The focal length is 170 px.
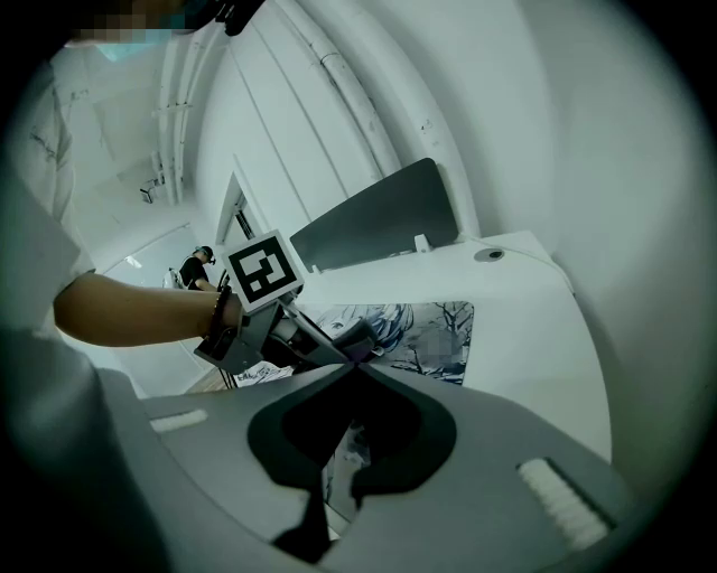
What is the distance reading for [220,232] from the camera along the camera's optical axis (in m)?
2.081

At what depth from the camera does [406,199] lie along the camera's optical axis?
0.453 meters

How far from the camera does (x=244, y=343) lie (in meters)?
0.149

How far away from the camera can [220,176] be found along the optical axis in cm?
124.2

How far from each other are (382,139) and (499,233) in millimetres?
489

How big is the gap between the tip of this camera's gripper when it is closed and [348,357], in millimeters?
118

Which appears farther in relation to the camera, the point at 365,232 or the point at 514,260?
the point at 365,232

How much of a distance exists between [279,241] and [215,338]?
127mm

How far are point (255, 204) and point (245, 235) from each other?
3.038 ft

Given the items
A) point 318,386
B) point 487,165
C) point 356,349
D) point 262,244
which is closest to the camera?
point 318,386

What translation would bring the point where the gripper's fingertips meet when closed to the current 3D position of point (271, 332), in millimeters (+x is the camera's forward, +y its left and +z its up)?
(59, 86, -3)

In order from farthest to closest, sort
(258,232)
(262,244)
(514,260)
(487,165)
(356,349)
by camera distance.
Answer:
(258,232) > (487,165) > (514,260) > (356,349) > (262,244)

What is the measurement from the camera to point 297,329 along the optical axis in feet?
0.574

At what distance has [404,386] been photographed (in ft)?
0.237

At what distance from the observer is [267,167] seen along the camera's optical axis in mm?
864

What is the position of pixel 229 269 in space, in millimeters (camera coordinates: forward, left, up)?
(136, 122, 11)

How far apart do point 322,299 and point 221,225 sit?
238.0 centimetres

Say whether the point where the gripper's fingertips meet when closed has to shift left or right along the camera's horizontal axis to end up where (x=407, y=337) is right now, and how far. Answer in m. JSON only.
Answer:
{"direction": "right", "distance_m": 0.078}

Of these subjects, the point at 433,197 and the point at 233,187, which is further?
the point at 233,187

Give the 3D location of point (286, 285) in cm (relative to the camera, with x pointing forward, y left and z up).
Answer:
(15.6, 7.0, -0.5)

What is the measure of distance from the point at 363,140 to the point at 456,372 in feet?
2.076

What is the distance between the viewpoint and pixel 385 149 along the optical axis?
45.9cm

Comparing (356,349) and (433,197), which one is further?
(433,197)

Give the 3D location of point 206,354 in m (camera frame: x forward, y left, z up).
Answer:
(0.140, 0.166, -0.081)

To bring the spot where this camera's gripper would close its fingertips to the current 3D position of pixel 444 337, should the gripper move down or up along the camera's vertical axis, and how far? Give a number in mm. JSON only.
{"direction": "down", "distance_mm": 23}

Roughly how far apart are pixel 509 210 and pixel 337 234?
0.624m

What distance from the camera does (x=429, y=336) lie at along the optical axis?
0.220 m
